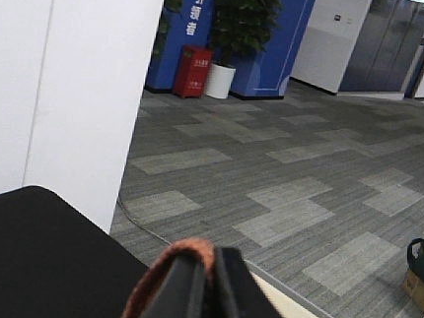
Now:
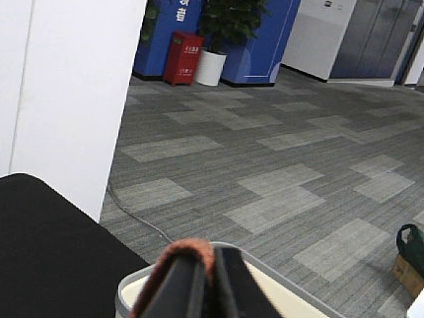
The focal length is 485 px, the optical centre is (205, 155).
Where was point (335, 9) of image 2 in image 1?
[345, 23]
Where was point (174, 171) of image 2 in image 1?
[183, 184]
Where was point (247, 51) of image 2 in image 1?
[256, 65]
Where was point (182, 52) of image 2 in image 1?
[192, 66]
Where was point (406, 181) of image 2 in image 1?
[416, 195]
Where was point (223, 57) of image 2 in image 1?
[232, 70]
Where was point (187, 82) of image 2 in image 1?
[197, 95]
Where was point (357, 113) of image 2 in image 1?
[367, 126]
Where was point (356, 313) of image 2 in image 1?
out of view
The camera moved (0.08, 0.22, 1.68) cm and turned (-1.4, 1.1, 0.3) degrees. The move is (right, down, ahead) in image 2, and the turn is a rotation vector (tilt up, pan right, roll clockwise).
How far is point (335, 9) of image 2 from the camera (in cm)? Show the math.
Same point in image 1: (345, 23)
Lens distortion: small
Corrected for the turn = (345, 23) rotated by (1.4, -1.1, -0.3) degrees = (335, 10)
Parallax in y = 10 - 9 = 1 px, too small to triangulate
Depth by eye ~ 660.0 cm
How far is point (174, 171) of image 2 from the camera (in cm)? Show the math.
Same point in image 1: (183, 184)
Lens distortion: small
Corrected for the turn = (183, 184) rotated by (1.4, -1.1, -0.3) degrees = (174, 172)
Parallax in y = 172 - 171 = 1 px, too small to triangulate
Depth by eye ~ 312.1 cm
